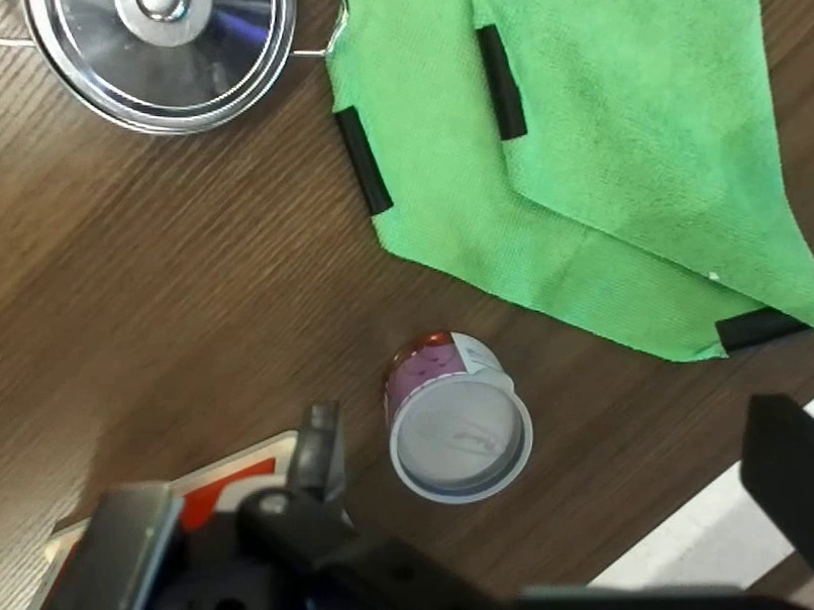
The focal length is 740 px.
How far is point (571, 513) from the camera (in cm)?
42.7
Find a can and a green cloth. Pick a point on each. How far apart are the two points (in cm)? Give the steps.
Can: pixel (459, 420), depth ~ 33.8 cm
Green cloth: pixel (459, 225), depth ~ 35.2 cm
Offset in the image plane ~ 9.1 cm
Depth offset = 35.2 - 33.8 = 1.4 cm
Total distance = sqrt(offset in the image plane**2 + depth offset**2) = sqrt(9.1**2 + 1.4**2) = 9.2 cm
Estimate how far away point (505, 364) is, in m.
0.390
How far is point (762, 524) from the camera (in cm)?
44.1
